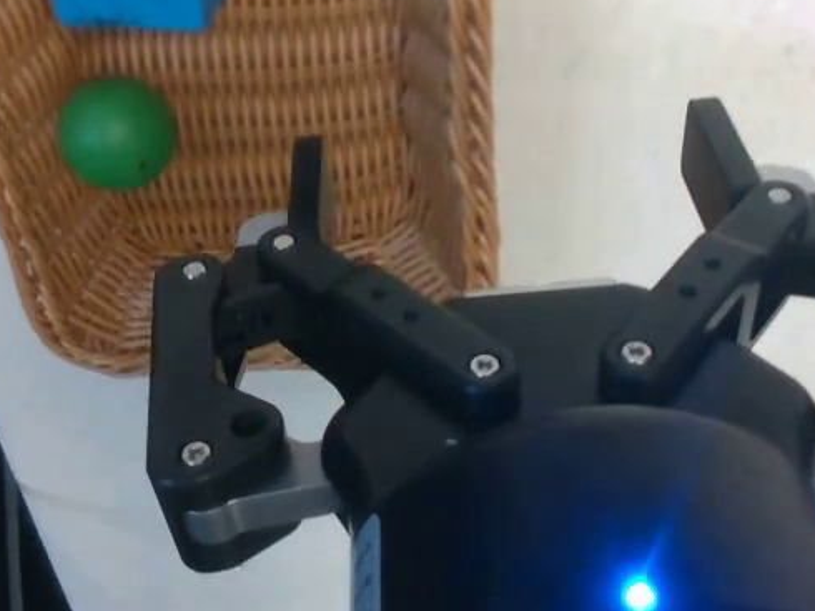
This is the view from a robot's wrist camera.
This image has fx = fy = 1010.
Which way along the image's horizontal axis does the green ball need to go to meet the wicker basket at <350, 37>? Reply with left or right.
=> right
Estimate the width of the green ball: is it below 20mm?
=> nope
